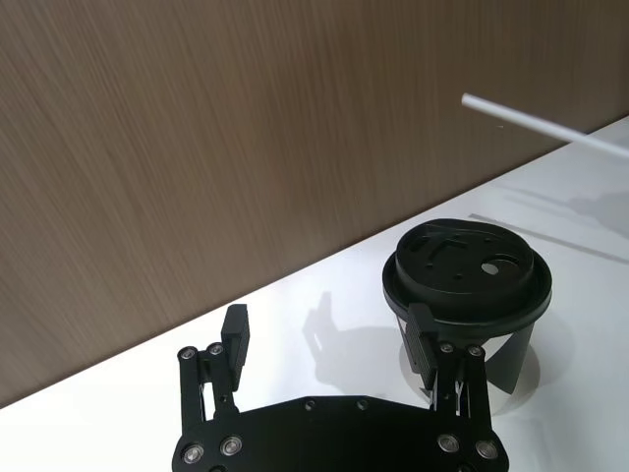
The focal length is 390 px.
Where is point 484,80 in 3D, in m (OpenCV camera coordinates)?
(0.194, -0.179, 0.436)

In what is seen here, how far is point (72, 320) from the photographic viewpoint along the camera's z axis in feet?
1.10

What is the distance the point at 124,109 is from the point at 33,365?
23.5 cm

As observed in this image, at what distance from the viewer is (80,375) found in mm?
346

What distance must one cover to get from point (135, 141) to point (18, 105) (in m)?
0.08

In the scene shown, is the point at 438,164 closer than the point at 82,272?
No

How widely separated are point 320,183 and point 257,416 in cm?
30.2

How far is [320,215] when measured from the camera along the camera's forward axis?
0.41 m

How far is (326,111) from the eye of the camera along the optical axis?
369 millimetres

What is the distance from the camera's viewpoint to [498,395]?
8.76 inches

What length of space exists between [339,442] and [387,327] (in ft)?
0.71

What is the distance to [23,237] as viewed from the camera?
0.29 m

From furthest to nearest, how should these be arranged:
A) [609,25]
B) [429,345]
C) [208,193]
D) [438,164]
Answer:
1. [609,25]
2. [438,164]
3. [208,193]
4. [429,345]

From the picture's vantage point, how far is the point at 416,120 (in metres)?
0.42

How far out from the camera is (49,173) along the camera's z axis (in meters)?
0.29

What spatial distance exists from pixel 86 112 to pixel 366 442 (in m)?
0.29

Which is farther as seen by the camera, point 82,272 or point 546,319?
point 82,272

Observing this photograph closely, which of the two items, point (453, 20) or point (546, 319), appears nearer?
point (546, 319)

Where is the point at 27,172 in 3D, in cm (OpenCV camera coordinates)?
(-21.0, -4.8, 28.1)

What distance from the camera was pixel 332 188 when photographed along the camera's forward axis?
0.41 meters

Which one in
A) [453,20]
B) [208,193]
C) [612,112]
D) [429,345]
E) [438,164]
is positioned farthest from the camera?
[612,112]

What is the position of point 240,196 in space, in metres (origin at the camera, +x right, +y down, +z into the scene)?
(-0.069, -0.039, 0.363)

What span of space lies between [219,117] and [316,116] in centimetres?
9.2
